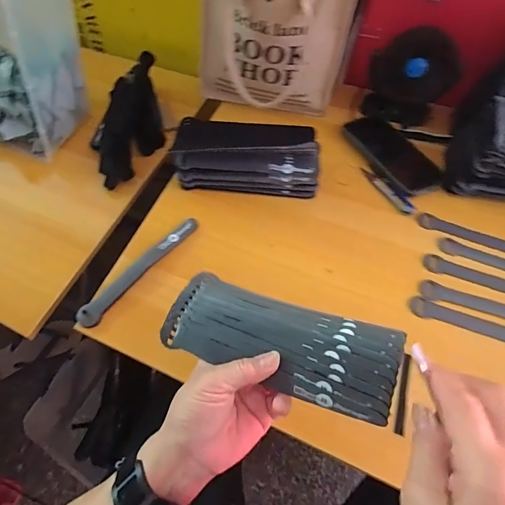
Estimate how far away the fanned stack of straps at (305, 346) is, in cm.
32.9
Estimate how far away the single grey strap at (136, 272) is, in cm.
47.9
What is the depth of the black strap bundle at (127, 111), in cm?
66.2
